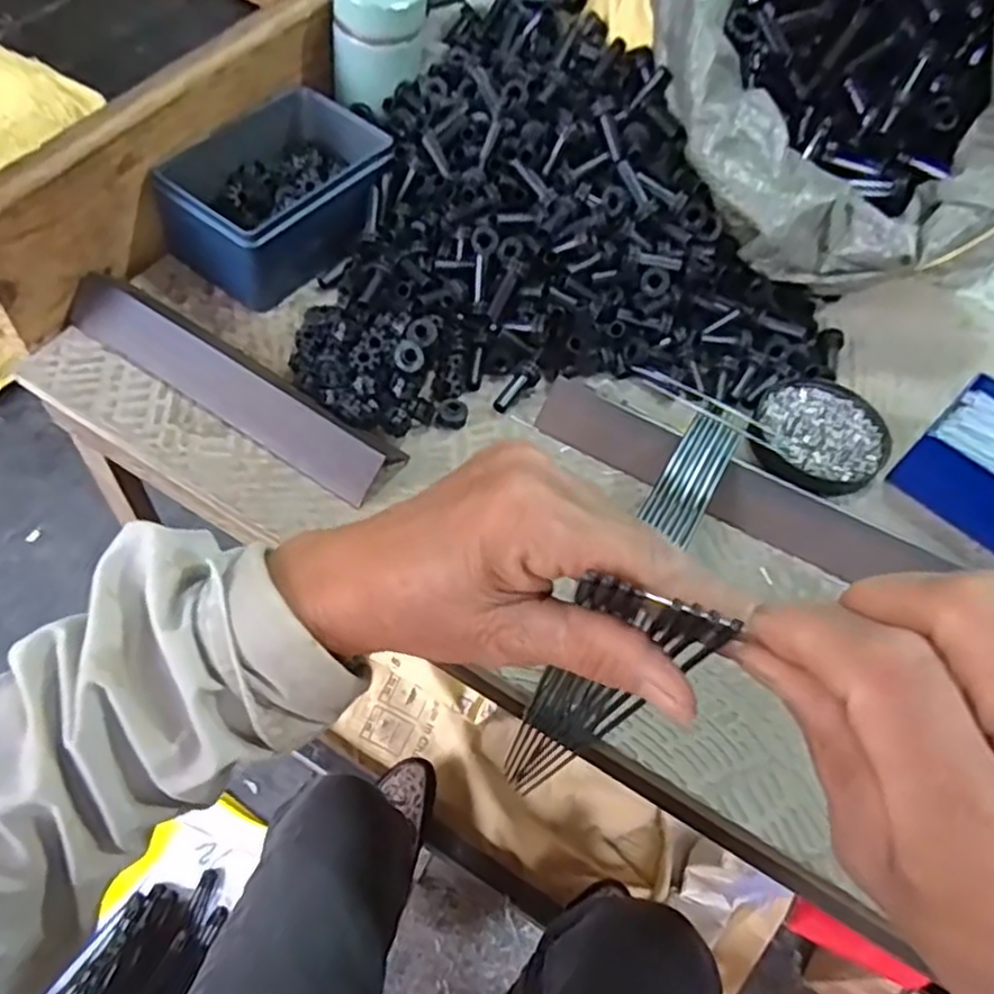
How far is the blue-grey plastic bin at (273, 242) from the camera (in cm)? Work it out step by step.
Opposite edges: (174, 258), (383, 131)
Actual size ~ 17.1 cm
Size in the image = sqrt((383 - 174)**2 + (258 - 131)**2) = 245 px
Focal length ~ 780 px
Distance from the camera = focal length * actual size / size in the image = 780 * 17.1 / 245 = 54.4 cm
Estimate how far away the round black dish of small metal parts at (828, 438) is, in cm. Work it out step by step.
Opposite edges: (748, 438), (891, 438)
Actual size ~ 9.3 cm
Size in the image = 891 - 748 = 143 px
Distance from the camera = focal length * actual size / size in the image = 780 * 9.3 / 143 = 50.7 cm
